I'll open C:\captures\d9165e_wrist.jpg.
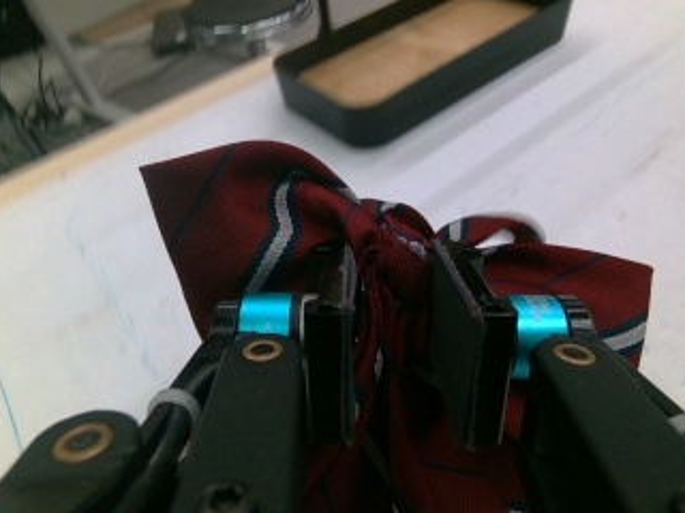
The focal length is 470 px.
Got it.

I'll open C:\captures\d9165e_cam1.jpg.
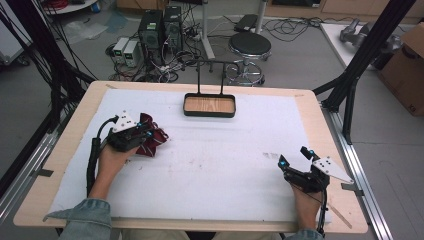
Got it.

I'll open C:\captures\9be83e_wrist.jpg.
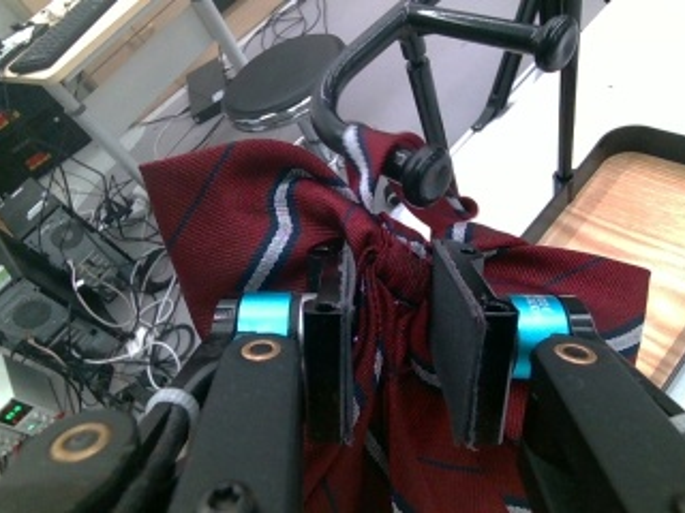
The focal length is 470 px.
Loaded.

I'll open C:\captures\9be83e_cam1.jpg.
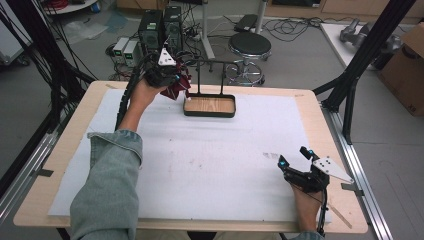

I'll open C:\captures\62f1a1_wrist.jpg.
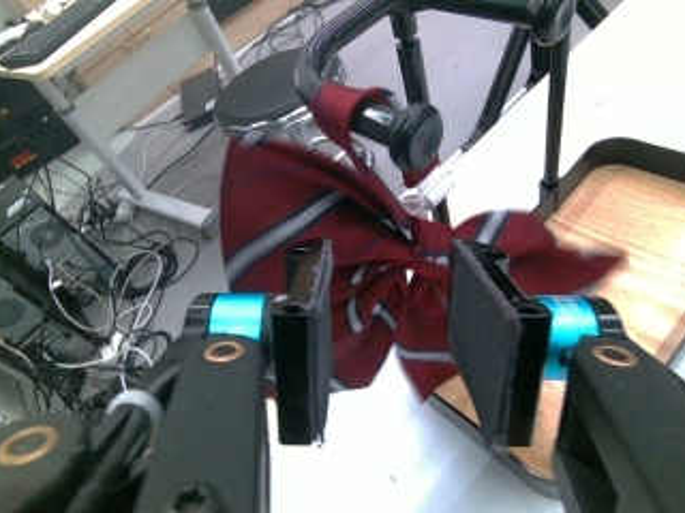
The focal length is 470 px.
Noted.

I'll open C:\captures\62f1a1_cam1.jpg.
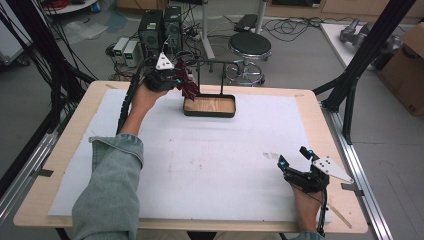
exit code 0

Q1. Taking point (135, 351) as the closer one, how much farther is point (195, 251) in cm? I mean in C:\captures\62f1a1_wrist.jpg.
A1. Around 21.1 centimeters deeper.

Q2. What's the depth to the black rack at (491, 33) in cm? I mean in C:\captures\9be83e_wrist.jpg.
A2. Roughly 12.1 centimeters.

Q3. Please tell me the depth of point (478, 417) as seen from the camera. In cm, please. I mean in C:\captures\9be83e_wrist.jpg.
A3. Looks like 7.9 centimeters.

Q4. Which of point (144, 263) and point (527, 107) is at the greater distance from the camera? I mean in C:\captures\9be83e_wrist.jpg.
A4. Farther: point (144, 263)

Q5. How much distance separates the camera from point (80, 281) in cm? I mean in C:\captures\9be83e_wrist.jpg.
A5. It's roughly 130.4 centimeters from the lens.

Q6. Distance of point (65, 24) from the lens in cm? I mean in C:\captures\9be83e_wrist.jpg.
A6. Around 111.9 centimeters.

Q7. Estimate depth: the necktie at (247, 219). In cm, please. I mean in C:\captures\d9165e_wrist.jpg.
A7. 10.9 centimeters, roughly.

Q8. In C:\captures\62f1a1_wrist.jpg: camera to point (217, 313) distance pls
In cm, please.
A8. 8.0 centimeters from the camera.

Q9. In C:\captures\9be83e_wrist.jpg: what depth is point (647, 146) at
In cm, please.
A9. Roughly 28.5 centimeters.

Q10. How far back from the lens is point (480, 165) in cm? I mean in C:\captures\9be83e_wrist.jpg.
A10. Somewhere near 37.6 centimeters.

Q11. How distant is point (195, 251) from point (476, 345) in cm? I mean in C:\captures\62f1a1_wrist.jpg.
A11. 149.7 centimeters

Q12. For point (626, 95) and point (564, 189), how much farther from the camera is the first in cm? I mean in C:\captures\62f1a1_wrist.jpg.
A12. 6.5 centimeters behind.

